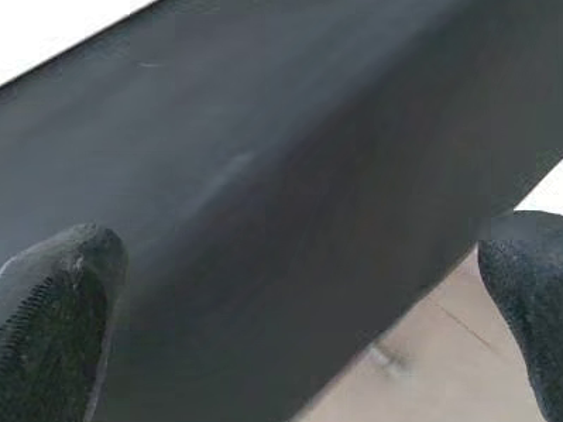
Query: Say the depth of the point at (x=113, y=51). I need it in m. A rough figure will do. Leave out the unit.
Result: 0.21
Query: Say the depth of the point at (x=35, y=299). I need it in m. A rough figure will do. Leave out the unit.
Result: 0.07
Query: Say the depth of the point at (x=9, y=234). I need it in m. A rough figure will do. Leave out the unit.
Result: 0.17
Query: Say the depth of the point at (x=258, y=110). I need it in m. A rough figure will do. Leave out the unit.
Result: 0.18
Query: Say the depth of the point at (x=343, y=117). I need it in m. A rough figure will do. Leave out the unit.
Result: 0.17
